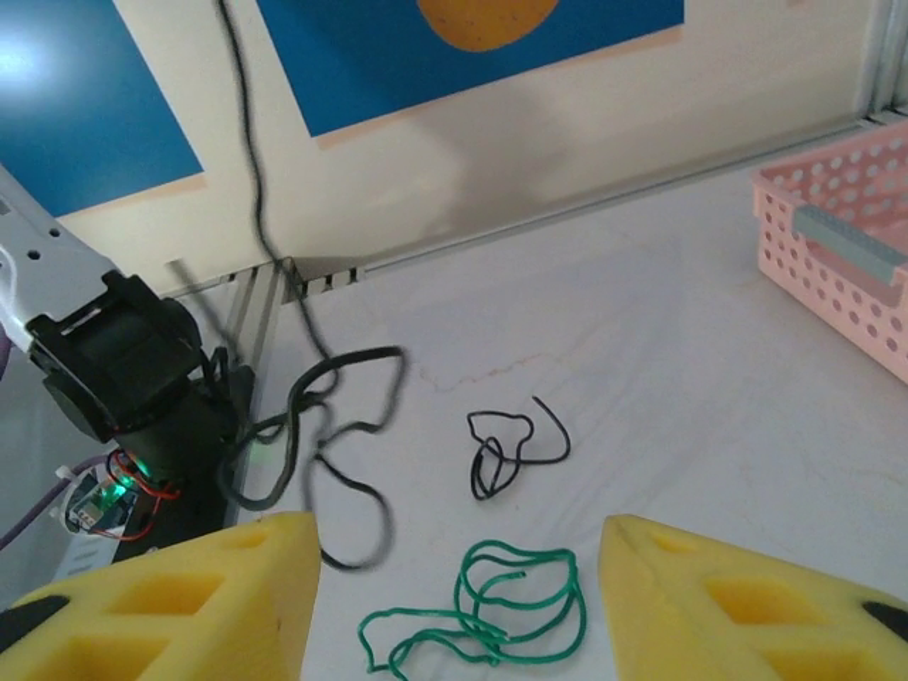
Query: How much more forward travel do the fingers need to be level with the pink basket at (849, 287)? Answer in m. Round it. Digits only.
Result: 0.25
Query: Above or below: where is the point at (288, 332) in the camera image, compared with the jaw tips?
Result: above
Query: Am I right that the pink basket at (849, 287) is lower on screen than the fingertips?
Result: no
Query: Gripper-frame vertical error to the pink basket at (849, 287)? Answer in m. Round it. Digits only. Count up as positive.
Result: -0.05
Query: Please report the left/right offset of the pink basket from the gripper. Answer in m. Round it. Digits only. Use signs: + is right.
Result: 0.24
